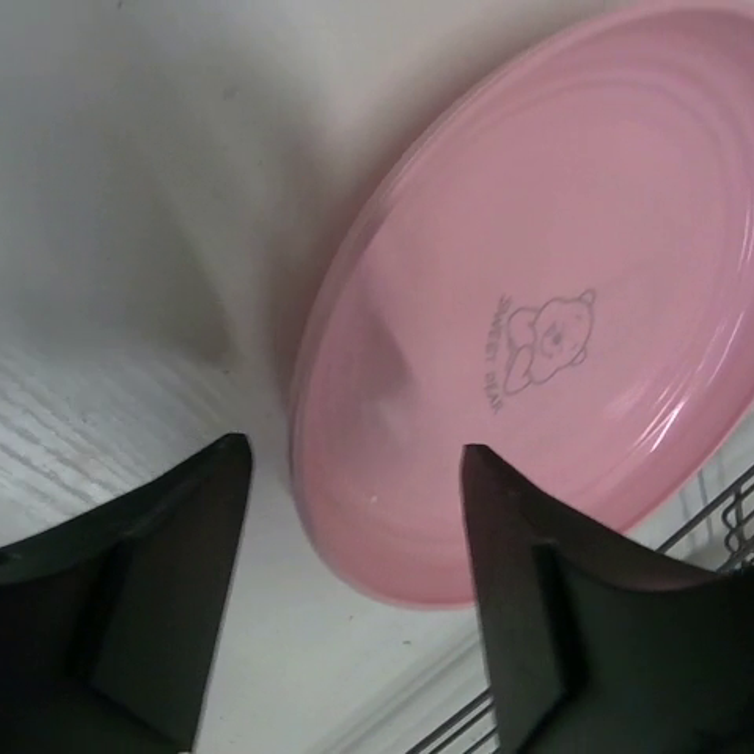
The pink plate located at (570,289): left or right of the hand?
Right.
In this picture, how far from the camera is the pink plate located at (570,289) in inches? Round it. Say it as you would aloud.
Eight inches.
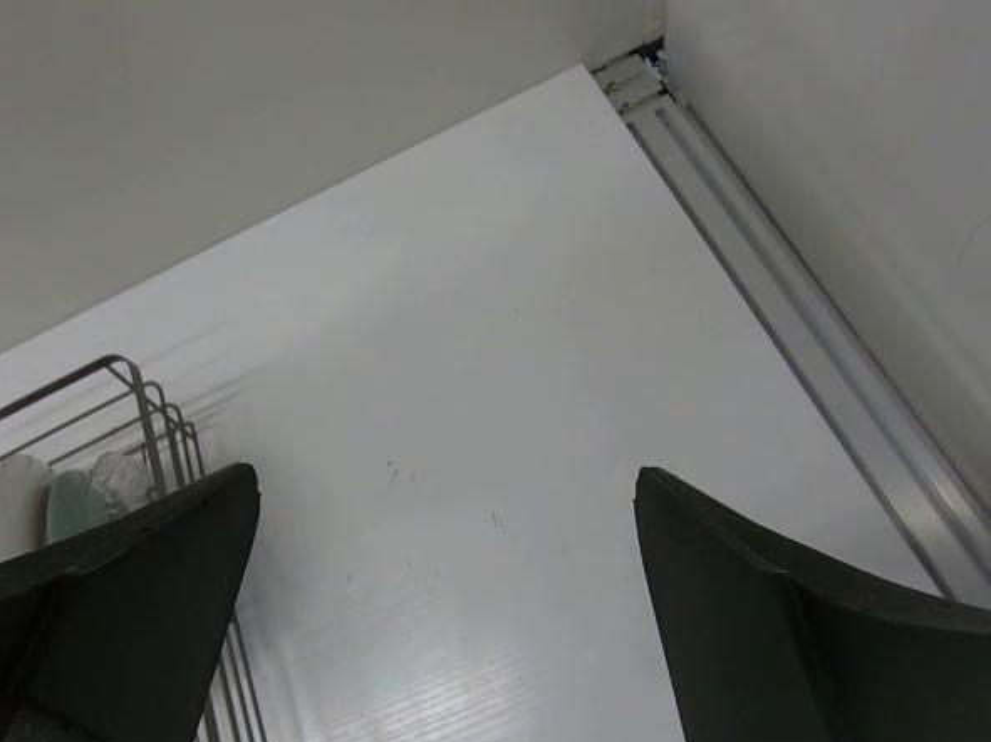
The white plate located at (15,493): left or right of the hand?
Left.
In this picture, how far from the camera is the white plate located at (15,493) in inches? Round it. Say it as you would aloud.
Fifteen inches.
